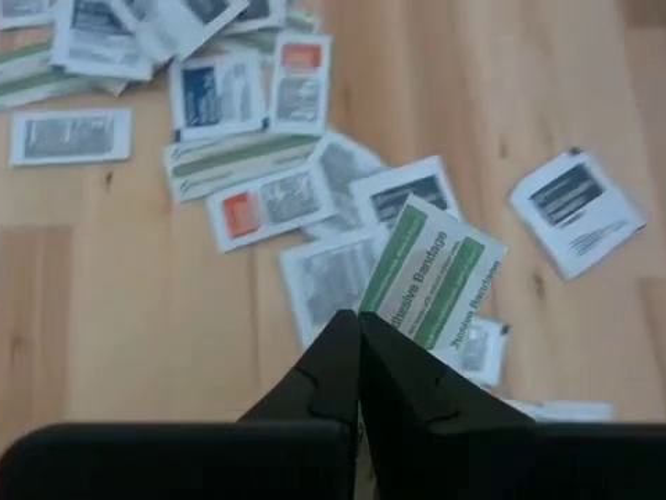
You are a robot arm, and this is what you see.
Depth to the surface at (619, 185), please. Roughly is fine.

252mm

Which is farther away in this picture, the surface at (489, 260) or the surface at (368, 243)?

the surface at (368, 243)

Please report the distance between the lens and the surface at (107, 375). Roughly is fine.

212mm

How far away from the viewer does the surface at (120, 242) sit? Roughly is fine.

226mm

Could you estimate how far the surface at (240, 343) is from the camera? Roughly is fine.

220mm

Guess how far the surface at (521, 93) is from the lens. Roughly is fine.

260mm

